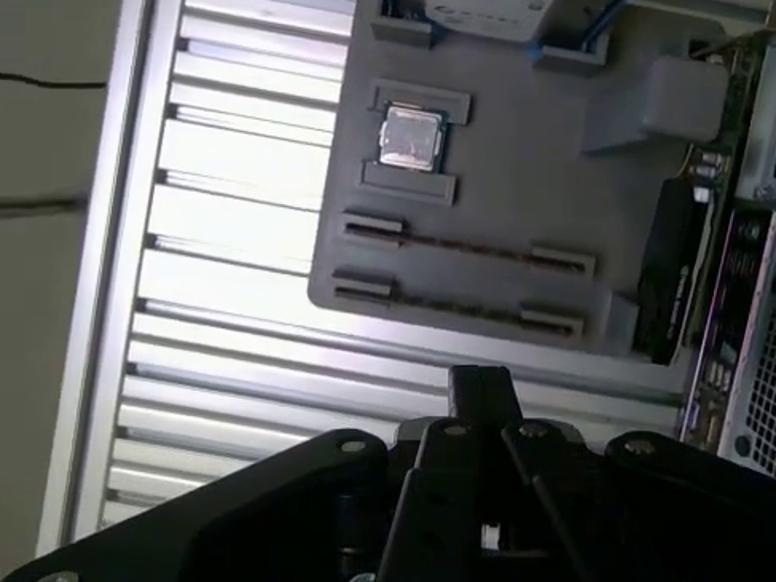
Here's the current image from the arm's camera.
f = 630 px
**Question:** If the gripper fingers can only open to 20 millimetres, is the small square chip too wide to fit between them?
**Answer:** yes

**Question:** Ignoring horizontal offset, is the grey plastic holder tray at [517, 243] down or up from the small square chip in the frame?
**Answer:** down

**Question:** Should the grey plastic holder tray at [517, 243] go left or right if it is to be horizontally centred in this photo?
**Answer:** left

